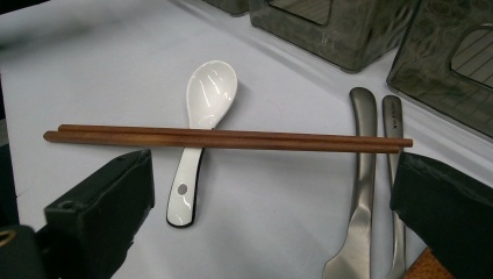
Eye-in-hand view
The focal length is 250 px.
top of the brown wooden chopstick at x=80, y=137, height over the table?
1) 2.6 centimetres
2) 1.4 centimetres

1

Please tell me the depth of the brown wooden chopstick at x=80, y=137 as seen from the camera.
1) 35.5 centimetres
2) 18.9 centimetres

2

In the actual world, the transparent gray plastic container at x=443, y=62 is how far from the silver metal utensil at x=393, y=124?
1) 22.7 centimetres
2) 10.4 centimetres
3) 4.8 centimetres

3

